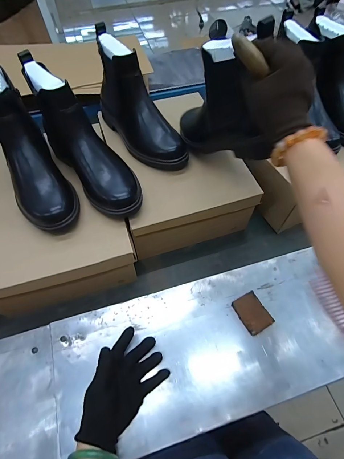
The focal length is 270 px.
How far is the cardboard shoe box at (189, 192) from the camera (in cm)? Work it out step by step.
Opposite edges: (165, 98), (205, 241)
Physical span ≈ 32.6 cm
Span in pixels = √((205 − 165)² + (241 − 98)²) = 148 px
Distance from the camera = focal length × physical span ÷ span in pixels = 270 × 32.6 ÷ 148 = 59.5 cm
